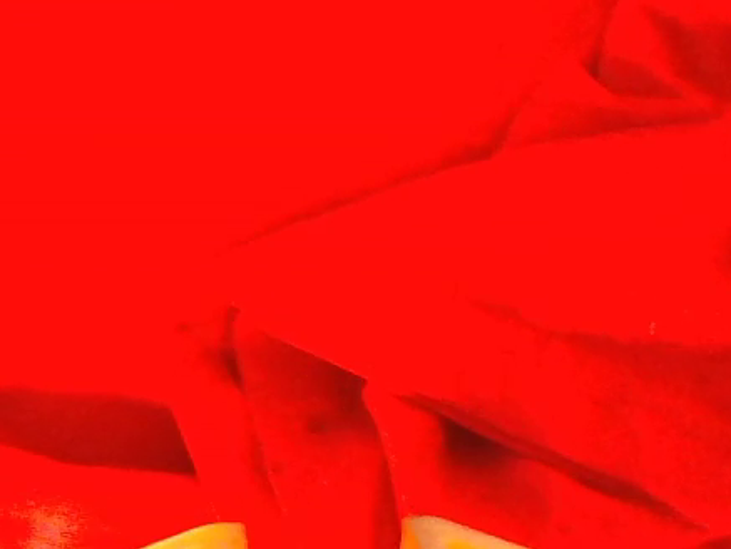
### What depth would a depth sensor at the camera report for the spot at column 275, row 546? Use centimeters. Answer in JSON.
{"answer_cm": 12.7}

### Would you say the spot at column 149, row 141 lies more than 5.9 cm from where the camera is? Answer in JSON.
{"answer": true}

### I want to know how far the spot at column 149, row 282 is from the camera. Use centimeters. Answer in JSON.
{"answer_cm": 13.4}

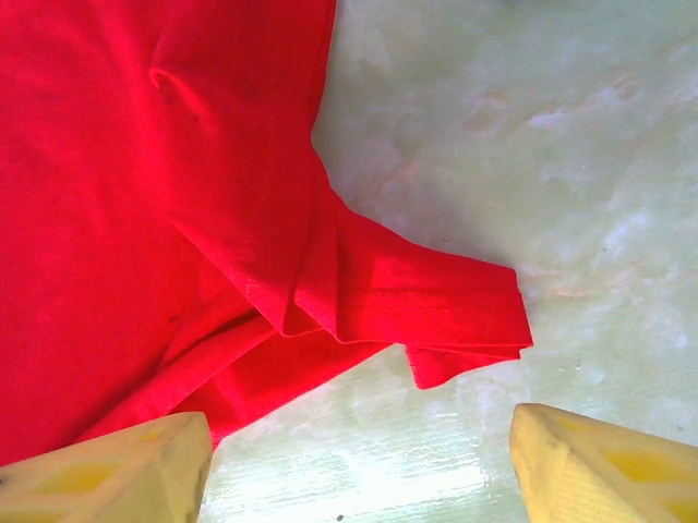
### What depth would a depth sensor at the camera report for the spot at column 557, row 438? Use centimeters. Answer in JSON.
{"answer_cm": 7.3}

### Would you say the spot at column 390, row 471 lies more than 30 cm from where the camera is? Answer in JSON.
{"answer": false}

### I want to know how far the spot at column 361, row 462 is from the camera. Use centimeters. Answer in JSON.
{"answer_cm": 19.1}

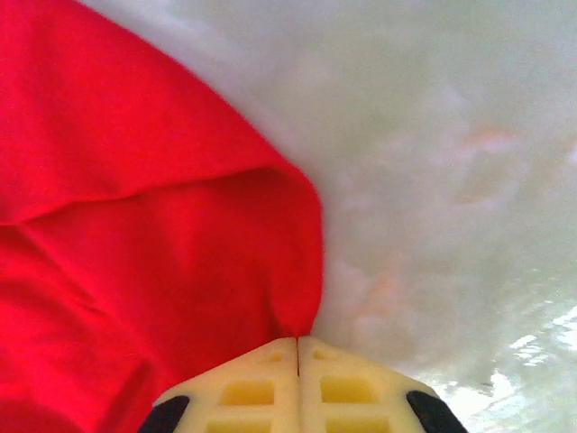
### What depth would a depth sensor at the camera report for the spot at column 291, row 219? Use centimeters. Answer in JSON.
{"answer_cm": 9.4}

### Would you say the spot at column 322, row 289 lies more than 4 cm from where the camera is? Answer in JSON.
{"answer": true}

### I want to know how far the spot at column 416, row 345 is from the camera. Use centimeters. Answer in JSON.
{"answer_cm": 9.1}

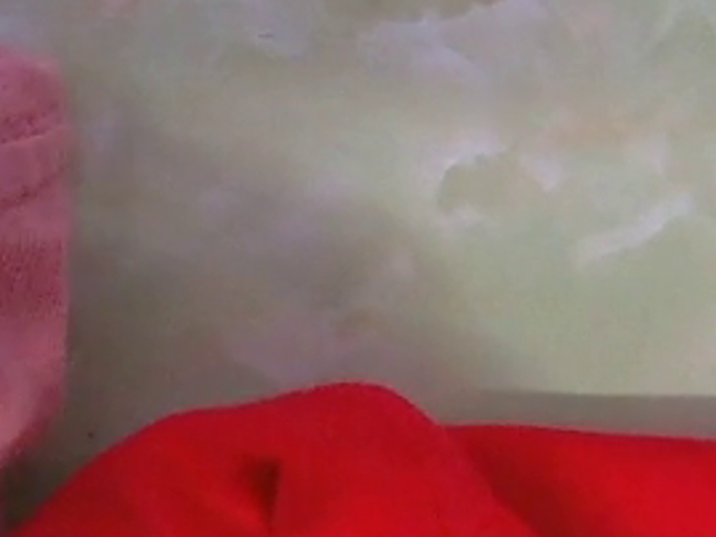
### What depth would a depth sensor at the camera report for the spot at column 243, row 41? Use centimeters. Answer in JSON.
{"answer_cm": 14.0}

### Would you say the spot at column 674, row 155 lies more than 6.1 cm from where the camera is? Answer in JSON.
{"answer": true}

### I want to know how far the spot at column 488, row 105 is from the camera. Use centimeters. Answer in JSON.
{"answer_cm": 14.4}

